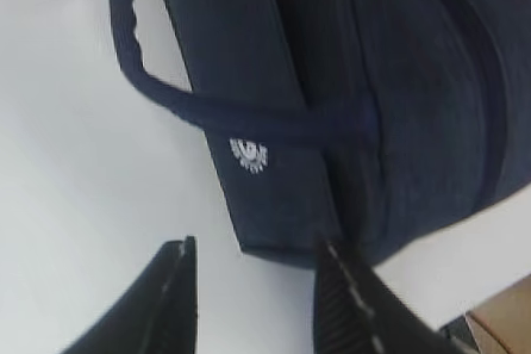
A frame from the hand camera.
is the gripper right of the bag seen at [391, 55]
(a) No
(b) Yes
a
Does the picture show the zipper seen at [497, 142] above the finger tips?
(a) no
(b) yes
b
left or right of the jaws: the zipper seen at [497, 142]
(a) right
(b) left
a
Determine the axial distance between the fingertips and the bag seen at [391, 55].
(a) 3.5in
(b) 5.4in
b
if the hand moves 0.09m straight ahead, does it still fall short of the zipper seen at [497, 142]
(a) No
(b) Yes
b
